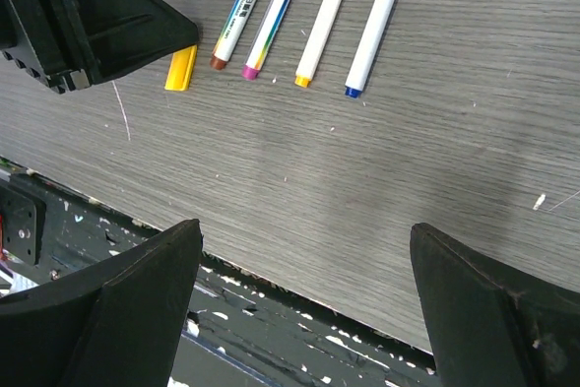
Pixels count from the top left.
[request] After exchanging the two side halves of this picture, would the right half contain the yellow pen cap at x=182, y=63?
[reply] yes
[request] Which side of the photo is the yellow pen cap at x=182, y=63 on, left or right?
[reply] left
